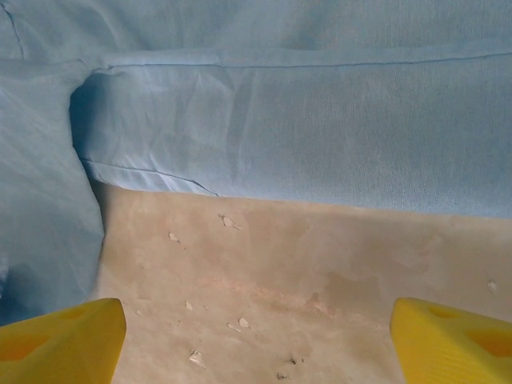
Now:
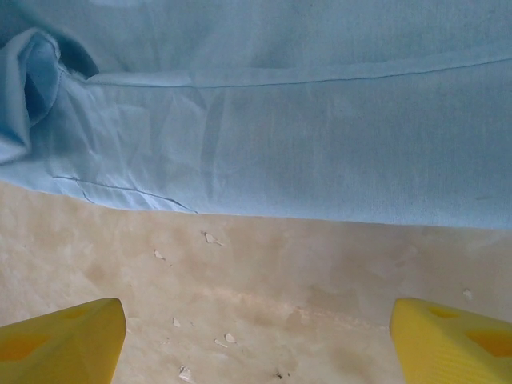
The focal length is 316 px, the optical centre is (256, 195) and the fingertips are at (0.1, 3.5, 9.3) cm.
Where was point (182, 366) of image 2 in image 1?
[193, 349]
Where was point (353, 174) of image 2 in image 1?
[385, 160]
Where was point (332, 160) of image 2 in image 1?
[364, 145]
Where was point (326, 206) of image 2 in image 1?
[355, 191]
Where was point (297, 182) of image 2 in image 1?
[326, 166]
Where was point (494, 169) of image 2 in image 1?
out of view
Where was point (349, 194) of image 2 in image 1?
[380, 180]
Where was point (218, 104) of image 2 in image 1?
[246, 84]
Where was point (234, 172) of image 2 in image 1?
[260, 154]
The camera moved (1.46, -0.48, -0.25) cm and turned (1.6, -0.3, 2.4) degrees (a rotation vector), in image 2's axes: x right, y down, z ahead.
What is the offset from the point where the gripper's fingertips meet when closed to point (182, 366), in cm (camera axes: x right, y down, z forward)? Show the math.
In image 1: (193, 349)
Lens distortion: small
Without the rotation = (193, 349) rotated by (-1.6, 0.3, -2.4) degrees = (201, 362)
Disparity in x = 201 − 182 = 19 px
Pixels from centre = 201 − 256 = -55 px
Depth = (focal length × move right − pixels from centre × move ahead) / disparity = (316 × 1.46 − (-55) × (-0.25)) / 19 = (461.36 − 13.75) / 19 = 447.61 / 19 = 23.6 cm
Right of the camera = (x − centre x) × depth / focal length = (182 − 256) × 23.6 / 316 = -5.5 cm
Down from the camera = (y − centre y) × depth / focal length = (366 − 195) × 23.6 / 316 = 12.8 cm
From the fingertips = (right, down, depth) − fingertips = (-5.5, 12.8, 23.6) − (0.1, 3.5, 9.3) = (-5.6, 9.3, 14.3) cm
Between the fingers? no
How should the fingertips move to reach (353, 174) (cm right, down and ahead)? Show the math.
In image 1: (385, 160)
Lens distortion: small
Without the rotation = (385, 160) rotated by (-1.6, 0.3, -2.4) degrees = (385, 163)
Disparity in x = 385 − 353 = 32 px
Pixels from centre = 385 − 256 = 129 px
Depth = (focal length × move right − pixels from centre × move ahead) / disparity = (316 × 1.46 − 129 × (-0.25)) / 32 = (461.36 − (-32.25)) / 32 = 493.61 / 32 = 15.4 cm
Right of the camera = (x − centre x) × depth / focal length = (353 − 256) × 15.4 / 316 = 4.7 cm
Down from the camera = (y − centre y) × depth / focal length = (174 − 195) × 15.4 / 316 = -1.0 cm
From the fingertips = (right, down, depth) − fingertips = (4.7, -1.0, 15.4) − (0.1, 3.5, 9.3) = (4.6, -4.5, 6.1) cm
Between the fingers? no
